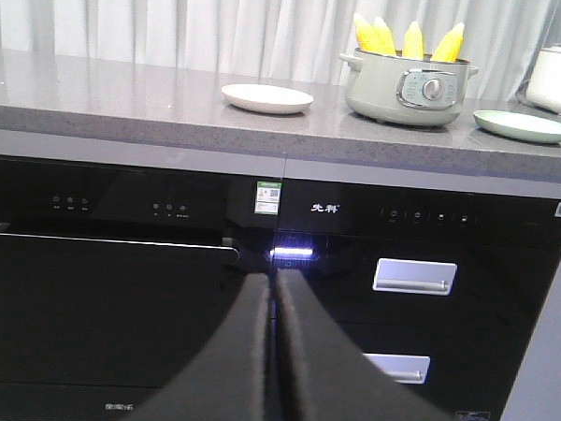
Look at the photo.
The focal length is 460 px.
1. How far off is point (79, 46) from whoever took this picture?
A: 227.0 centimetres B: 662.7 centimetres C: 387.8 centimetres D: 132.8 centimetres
D
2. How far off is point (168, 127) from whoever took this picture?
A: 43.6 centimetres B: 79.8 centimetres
B
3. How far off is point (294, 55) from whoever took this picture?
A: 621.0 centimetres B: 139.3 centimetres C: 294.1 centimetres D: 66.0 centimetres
B
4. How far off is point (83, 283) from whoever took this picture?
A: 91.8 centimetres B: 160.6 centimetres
A
